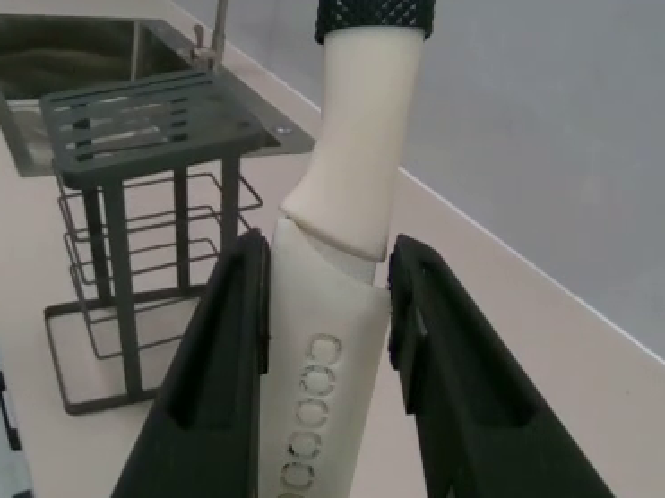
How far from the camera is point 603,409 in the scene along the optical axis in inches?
19.73

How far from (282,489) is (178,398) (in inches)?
2.23

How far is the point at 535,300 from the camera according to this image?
1.990 ft

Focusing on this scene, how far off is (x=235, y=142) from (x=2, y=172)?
17.46 inches

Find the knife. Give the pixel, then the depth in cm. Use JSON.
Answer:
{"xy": [336, 269], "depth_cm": 10.9}

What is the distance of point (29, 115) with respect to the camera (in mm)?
784

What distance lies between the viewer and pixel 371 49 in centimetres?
10.1

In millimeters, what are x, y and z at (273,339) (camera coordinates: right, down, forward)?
(-12, 18, 114)

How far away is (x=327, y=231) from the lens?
10.8 centimetres

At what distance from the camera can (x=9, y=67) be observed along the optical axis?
977mm

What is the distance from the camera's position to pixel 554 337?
56.5 centimetres

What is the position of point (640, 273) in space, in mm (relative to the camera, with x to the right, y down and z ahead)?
(317, 26, 629)

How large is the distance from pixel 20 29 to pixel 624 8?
3.226ft

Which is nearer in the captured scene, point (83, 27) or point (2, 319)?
point (2, 319)

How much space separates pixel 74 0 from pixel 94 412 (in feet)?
3.418

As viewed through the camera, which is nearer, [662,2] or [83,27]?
[662,2]

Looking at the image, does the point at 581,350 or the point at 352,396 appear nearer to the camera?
the point at 352,396

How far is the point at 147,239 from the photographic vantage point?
23.23 inches
